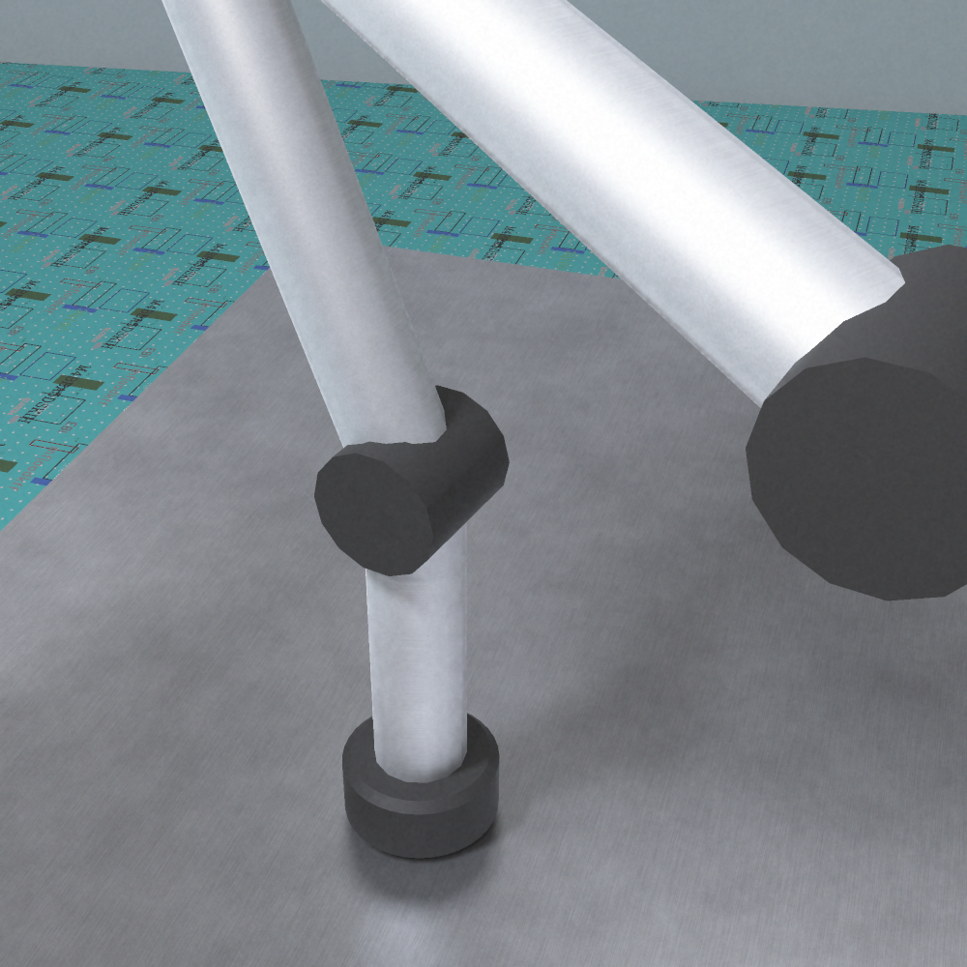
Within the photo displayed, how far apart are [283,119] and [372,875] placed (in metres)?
0.326

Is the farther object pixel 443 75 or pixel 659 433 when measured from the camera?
pixel 659 433

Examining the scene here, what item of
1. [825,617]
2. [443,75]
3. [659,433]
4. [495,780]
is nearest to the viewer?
[443,75]

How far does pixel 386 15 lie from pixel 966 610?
0.542 metres

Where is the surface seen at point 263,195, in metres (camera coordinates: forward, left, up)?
(0.511, 0.077, 0.101)

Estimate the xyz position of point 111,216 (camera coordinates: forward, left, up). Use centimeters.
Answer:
(314.1, 80.0, 57.5)

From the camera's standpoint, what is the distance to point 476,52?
0.352m

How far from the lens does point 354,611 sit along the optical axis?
78.9cm

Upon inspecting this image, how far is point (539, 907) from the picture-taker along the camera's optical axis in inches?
24.49

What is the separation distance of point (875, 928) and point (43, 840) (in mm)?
364

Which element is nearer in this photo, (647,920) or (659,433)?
(647,920)

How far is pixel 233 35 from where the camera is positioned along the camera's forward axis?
48.9 centimetres

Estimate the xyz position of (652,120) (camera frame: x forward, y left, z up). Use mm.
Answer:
(328, -38, 81)

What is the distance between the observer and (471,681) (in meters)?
0.742

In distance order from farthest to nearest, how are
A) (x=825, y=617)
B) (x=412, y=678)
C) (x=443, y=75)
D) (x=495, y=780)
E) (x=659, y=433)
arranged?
(x=659, y=433), (x=825, y=617), (x=495, y=780), (x=412, y=678), (x=443, y=75)

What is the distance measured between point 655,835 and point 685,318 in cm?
38.8

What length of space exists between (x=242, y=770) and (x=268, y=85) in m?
0.335

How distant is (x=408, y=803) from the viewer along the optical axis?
62.6cm

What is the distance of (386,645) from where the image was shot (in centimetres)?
59.7

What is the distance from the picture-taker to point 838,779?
26.99 inches

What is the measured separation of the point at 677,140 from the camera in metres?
0.324

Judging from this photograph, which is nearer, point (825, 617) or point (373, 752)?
point (373, 752)

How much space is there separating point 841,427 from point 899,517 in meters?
0.021
